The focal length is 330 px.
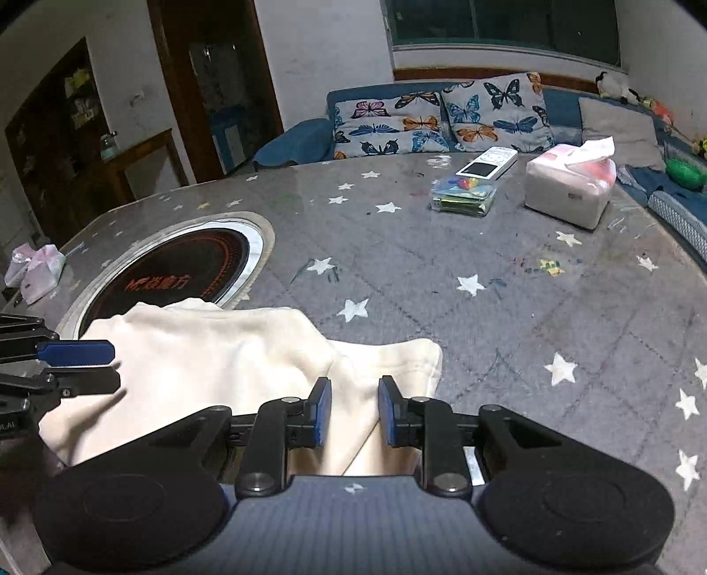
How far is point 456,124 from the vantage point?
1562 mm

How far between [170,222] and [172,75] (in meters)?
2.29

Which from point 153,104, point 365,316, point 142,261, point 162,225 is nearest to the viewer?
point 365,316

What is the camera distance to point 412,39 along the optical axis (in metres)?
1.93

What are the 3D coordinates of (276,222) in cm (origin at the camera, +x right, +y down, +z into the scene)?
(-9.2, -9.9, 37.5)

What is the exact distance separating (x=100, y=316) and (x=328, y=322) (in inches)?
11.57

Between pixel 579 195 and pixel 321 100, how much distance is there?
6.658ft

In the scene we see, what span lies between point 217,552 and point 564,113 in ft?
7.34

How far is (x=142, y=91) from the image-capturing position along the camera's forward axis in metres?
1.79

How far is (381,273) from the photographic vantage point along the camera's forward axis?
0.26 metres

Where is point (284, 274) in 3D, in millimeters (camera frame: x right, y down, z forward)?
(-62, -27, 286)

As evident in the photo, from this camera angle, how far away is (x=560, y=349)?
175 millimetres

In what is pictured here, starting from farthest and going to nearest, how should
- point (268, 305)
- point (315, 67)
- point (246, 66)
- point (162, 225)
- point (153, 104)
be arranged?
point (246, 66)
point (153, 104)
point (315, 67)
point (162, 225)
point (268, 305)

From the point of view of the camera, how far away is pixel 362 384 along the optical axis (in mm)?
152

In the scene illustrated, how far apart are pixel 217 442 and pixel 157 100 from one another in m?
2.86

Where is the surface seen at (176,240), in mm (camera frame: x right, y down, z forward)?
(-252, -92, 411)

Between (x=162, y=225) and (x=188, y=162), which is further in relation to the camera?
(x=188, y=162)

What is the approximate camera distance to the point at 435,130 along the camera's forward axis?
5.182 ft

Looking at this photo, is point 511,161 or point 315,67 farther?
point 315,67

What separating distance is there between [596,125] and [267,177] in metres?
1.98

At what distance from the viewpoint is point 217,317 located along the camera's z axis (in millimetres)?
214

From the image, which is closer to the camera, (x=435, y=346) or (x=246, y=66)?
(x=435, y=346)

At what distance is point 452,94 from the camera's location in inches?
59.21
